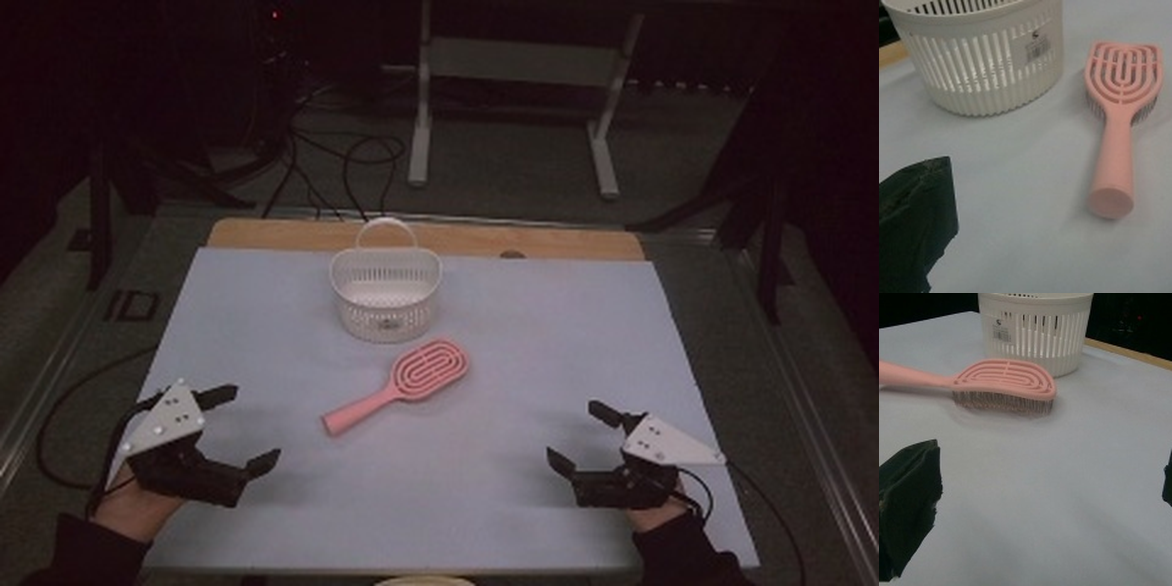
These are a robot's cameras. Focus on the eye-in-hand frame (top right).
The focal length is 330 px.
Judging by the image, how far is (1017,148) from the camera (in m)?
0.291

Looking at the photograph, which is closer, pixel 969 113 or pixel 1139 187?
pixel 1139 187

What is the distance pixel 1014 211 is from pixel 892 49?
1.040ft

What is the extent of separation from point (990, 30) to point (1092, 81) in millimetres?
96

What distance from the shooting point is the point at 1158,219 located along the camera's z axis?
8.54 inches

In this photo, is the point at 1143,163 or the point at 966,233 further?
the point at 1143,163

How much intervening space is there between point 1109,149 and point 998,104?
128 millimetres

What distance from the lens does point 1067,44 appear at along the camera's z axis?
1.367ft

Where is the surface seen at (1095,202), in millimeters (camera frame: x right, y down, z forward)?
(46, 37, 210)

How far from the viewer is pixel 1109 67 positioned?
304 millimetres

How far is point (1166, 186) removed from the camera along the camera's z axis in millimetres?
236

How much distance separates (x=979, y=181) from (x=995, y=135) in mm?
54

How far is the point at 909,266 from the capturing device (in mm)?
74

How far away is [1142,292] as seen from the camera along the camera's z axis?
0.184 metres

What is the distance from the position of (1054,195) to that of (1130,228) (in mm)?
62

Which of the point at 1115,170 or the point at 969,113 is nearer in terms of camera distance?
the point at 1115,170

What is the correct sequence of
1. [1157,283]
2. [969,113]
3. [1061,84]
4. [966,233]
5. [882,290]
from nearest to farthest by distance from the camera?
1. [882,290]
2. [1157,283]
3. [966,233]
4. [969,113]
5. [1061,84]

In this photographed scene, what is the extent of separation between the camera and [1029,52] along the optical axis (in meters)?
0.298

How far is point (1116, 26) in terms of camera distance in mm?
440

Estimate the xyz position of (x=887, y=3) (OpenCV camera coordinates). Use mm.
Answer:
(-110, -116, 294)

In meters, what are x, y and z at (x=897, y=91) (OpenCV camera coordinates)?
(-0.132, -0.058, 0.380)

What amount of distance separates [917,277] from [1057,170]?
0.195 metres

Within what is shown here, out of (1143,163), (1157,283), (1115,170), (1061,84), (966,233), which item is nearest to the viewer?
(1157,283)
